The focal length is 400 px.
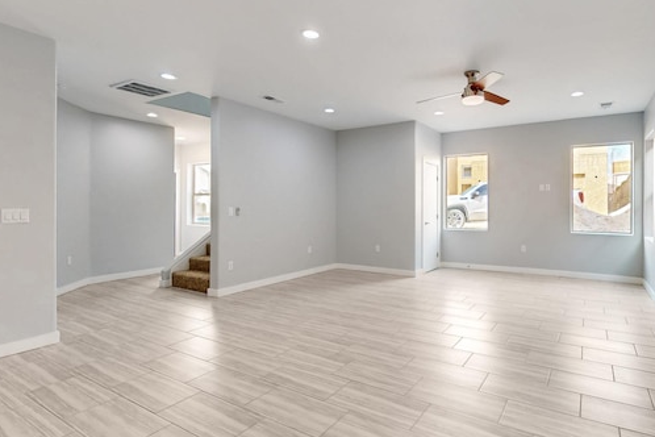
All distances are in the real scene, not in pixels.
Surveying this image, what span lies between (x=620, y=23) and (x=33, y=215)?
5209 mm

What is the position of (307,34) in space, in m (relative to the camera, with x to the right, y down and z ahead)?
(-0.18, -1.62, 3.41)

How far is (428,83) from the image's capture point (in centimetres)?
490

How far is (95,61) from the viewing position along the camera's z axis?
3.90 m

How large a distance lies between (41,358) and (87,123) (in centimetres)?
416

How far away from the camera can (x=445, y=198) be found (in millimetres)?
8528

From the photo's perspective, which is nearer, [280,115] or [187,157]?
[280,115]

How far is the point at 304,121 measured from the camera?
7111 millimetres

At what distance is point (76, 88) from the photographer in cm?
485

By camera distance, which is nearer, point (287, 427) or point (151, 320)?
point (287, 427)

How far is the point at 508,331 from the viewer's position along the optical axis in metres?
4.22

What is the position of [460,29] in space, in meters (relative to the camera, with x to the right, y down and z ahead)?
(1.12, -1.60, 3.38)

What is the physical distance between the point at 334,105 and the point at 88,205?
422 centimetres

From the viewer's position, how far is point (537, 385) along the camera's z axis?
2984mm

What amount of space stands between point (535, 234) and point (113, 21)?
7429mm

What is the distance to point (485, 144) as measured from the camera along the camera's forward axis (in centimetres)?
795

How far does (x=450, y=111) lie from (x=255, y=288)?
13.6 ft

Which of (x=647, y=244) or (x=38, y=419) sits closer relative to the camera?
(x=38, y=419)

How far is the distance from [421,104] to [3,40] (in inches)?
199

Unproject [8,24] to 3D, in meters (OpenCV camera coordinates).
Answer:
(-2.67, -1.62, 3.05)

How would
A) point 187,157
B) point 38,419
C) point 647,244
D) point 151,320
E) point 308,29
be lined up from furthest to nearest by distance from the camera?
point 187,157
point 647,244
point 151,320
point 308,29
point 38,419

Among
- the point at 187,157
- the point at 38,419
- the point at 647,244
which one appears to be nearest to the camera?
the point at 38,419

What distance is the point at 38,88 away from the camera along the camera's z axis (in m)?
3.29
